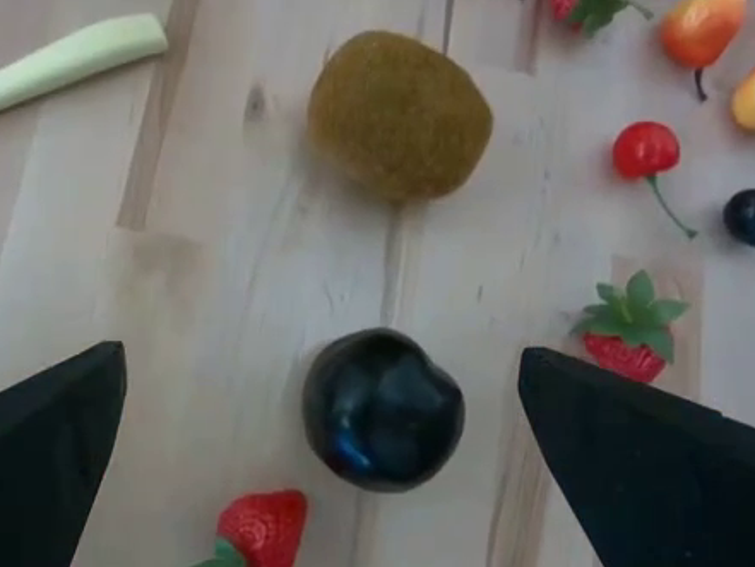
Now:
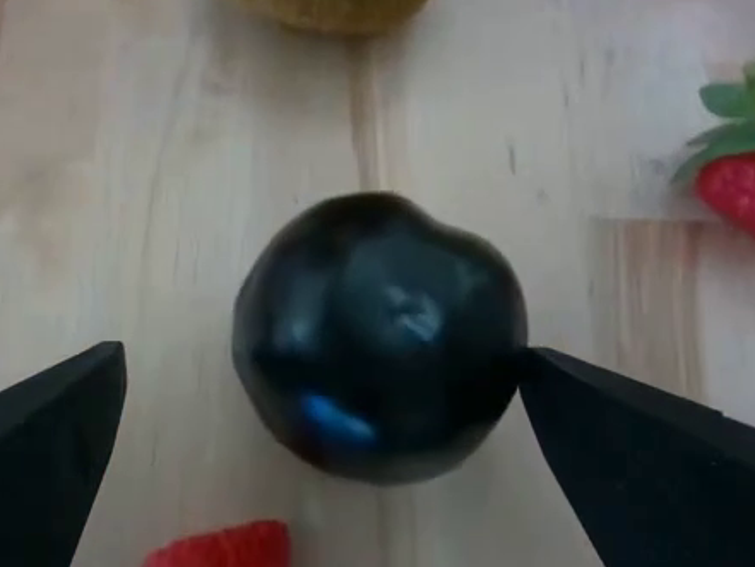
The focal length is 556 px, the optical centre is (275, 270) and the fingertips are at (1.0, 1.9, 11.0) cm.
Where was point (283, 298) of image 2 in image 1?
[343, 386]
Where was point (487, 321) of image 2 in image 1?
[440, 419]
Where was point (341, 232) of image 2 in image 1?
[379, 359]
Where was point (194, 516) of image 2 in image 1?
[254, 480]
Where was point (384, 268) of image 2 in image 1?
[399, 384]
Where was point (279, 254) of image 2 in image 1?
[343, 360]
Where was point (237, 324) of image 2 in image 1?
[308, 389]
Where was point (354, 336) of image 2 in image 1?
[375, 416]
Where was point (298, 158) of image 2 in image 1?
[348, 268]
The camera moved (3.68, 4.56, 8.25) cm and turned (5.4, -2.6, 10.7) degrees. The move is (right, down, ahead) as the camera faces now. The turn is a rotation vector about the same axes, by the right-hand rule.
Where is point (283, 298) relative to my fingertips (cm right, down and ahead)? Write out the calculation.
In image 1: (343, 386)
Lens distortion: small
Without the rotation = (343, 386) rotated by (-5.4, 2.6, -10.7) degrees = (397, 425)
Shift in y = 425 − 298 = 127 px
Pixels from centre = 425 − 270 = 155 px
Depth = (focal length × move down − pixels from centre × move ahead) ÷ shift = (556 × 4.56 − 155 × 8.25) ÷ 127 = (2535.36 − 1278.75) ÷ 127 = 1256.61 ÷ 127 = 9.9 cm
Right of the camera = (x − centre x) × depth ÷ focal length = (283 − 275) × 9.9 ÷ 556 = 0.1 cm
Down from the camera = (y − centre y) × depth ÷ focal length = (298 − 270) × 9.9 ÷ 556 = 0.5 cm
From the fingertips = (right, down, depth) − fingertips = (0.1, 0.5, 9.9) − (1.0, 1.9, 11.0) = (-0.9, -1.4, -1.1) cm
Would closing now pinch that exact spot? maybe
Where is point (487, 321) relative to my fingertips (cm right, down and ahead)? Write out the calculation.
In image 1: (440, 419)
Lens distortion: small
Without the rotation = (440, 419) rotated by (-5.4, 2.6, -10.7) degrees = (504, 442)
Shift in y = 442 − 321 = 121 px
Pixels from centre = 442 − 270 = 172 px
Depth = (focal length × move down − pixels from centre × move ahead) ÷ shift = (556 × 4.56 − 172 × 8.25) ÷ 121 = (2535.36 − 1419) ÷ 121 = 1116.36 ÷ 121 = 9.2 cm
Right of the camera = (x − centre x) × depth ÷ focal length = (487 − 275) × 9.2 ÷ 556 = 3.5 cm
Down from the camera = (y − centre y) × depth ÷ focal length = (321 − 270) × 9.2 ÷ 556 = 0.8 cm
From the fingertips = (right, down, depth) − fingertips = (3.5, 0.8, 9.2) − (1.0, 1.9, 11.0) = (2.5, -1.1, -1.8) cm
Would closing now pinch that exact spot? maybe
